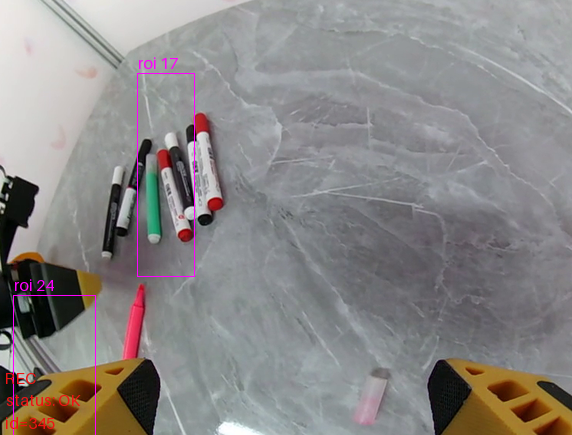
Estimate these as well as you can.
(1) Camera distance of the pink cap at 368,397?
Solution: around 19.6 cm
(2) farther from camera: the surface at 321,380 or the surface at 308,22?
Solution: the surface at 308,22
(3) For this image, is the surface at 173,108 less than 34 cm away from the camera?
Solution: no
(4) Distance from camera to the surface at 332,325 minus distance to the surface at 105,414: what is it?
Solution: around 18.2 cm
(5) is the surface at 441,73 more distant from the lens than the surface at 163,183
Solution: no
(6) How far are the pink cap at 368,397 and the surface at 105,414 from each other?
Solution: around 18.8 cm
